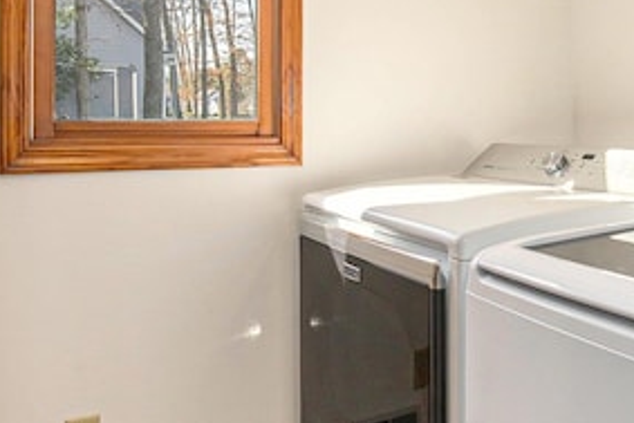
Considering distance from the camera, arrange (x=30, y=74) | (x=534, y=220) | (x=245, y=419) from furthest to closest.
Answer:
(x=245, y=419), (x=30, y=74), (x=534, y=220)

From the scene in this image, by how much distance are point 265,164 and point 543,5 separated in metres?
1.11

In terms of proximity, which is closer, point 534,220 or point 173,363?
point 534,220

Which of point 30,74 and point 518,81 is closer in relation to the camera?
point 30,74

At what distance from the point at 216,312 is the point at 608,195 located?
103 cm

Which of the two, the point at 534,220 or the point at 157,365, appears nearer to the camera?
the point at 534,220

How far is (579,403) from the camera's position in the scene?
0.97m

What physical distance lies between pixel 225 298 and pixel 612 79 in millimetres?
1378

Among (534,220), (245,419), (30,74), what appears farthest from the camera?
(245,419)

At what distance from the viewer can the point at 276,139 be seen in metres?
1.95

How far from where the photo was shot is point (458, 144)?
7.05 ft

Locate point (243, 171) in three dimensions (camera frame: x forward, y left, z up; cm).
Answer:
(189, 19, 11)

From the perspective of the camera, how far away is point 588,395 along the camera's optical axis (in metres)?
0.95

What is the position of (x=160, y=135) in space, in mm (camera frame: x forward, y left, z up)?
(1870, 401, 205)

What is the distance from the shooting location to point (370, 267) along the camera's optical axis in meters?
1.52

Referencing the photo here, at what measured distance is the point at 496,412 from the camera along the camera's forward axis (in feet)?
3.84

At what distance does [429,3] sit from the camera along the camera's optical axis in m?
2.05

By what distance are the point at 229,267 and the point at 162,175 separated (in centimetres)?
30

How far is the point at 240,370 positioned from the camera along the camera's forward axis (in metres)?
1.96

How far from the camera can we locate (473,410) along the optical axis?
1241 mm

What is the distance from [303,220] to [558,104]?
1028 mm

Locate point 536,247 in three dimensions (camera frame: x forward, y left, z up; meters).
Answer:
(1.19, -0.38, -0.06)

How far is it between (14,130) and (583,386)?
4.33 feet
